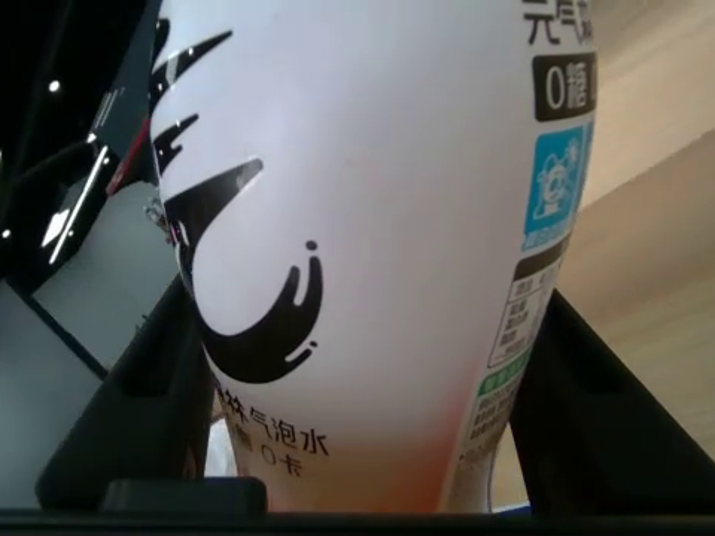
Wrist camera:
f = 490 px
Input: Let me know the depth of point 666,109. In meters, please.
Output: Close to 0.364 m.
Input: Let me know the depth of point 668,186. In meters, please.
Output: Close to 0.370 m.
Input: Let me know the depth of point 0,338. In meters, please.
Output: Close to 0.573 m.
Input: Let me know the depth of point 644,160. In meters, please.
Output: Close to 0.390 m.
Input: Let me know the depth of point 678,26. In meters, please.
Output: Close to 0.331 m.
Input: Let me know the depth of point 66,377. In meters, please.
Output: Close to 0.596 m.
